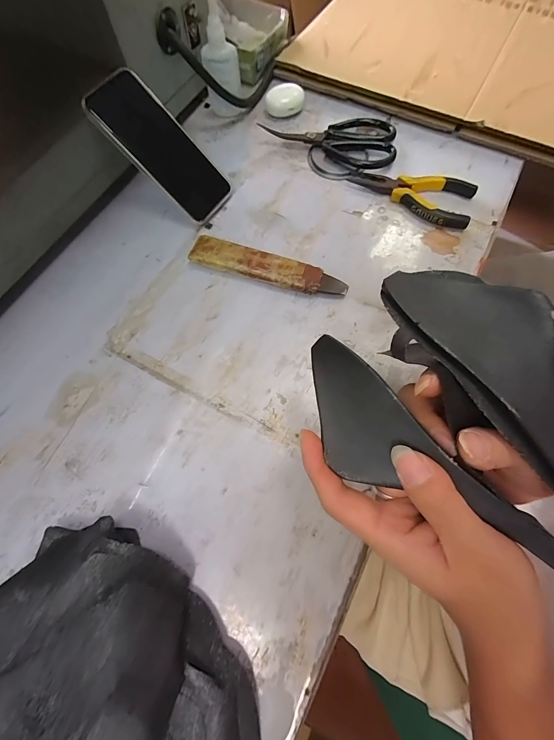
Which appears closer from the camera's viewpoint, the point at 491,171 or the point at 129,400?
the point at 129,400

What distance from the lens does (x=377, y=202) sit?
398mm

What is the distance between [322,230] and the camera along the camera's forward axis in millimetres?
385

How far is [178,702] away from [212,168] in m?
0.530

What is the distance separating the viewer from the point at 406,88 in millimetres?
426

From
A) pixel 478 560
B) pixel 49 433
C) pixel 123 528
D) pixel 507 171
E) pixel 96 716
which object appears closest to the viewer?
pixel 478 560

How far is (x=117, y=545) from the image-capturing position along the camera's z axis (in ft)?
0.785

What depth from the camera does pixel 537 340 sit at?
17.5 centimetres

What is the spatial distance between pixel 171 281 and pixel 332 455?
11.26 inches

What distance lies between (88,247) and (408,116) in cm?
47.9

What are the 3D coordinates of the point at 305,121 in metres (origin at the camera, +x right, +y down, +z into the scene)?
(0.043, -0.370, 0.453)

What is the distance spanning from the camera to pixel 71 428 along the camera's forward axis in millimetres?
310

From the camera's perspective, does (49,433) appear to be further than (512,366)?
Yes

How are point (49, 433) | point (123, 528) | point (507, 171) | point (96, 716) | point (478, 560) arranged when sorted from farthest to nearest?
1. point (507, 171)
2. point (49, 433)
3. point (123, 528)
4. point (96, 716)
5. point (478, 560)

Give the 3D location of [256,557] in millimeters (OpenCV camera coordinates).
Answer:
(-18, 166, 268)

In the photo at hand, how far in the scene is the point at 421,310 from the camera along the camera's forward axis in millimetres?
193

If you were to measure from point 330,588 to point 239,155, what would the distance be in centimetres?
53.2

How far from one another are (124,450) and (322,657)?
24.9 cm

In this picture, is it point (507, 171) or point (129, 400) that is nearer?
point (129, 400)

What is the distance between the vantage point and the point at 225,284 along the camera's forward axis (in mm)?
365

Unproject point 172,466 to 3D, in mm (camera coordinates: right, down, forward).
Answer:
(-101, 93, 295)

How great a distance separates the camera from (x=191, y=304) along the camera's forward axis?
1.174 feet

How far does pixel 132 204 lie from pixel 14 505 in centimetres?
37.3
